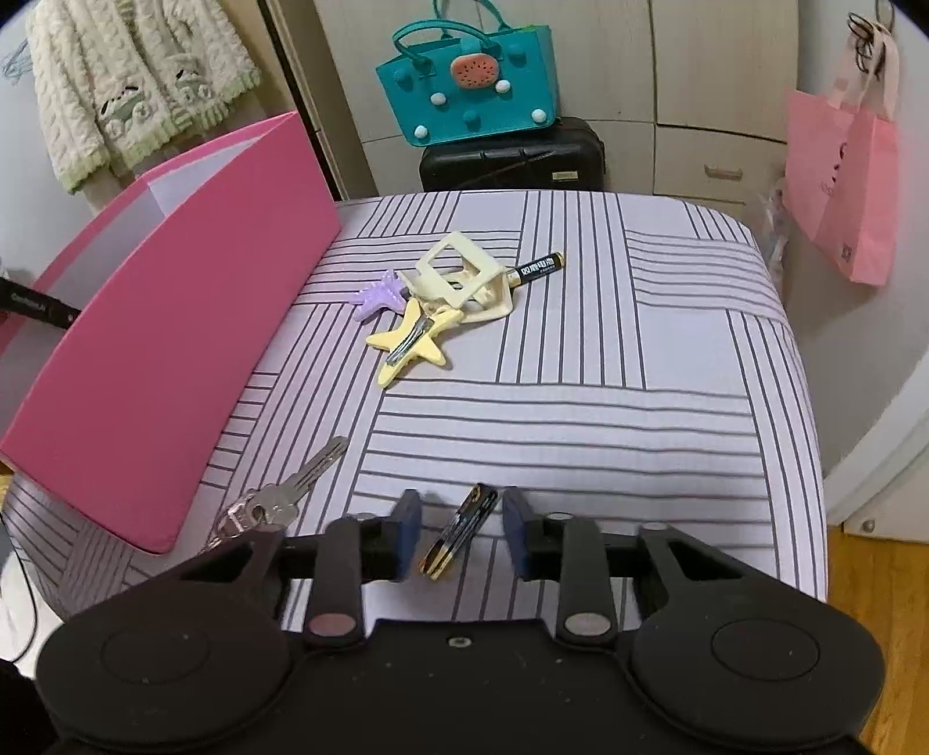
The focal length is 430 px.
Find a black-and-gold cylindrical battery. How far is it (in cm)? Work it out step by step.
Pixel: (462, 532)
Edge pixels: (427, 577), (492, 486)
Size in the image = sqrt((492 - 427)^2 + (577 - 486)^2) = 112 px
Real size: about 4.4 cm
Depth = focal length * real size / size in the image = 430 * 4.4 / 112 = 16.9 cm
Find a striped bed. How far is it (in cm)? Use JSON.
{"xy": [581, 407], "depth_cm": 19.2}
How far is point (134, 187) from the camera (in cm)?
29.0
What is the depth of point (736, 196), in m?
0.814
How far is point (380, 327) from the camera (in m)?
0.249
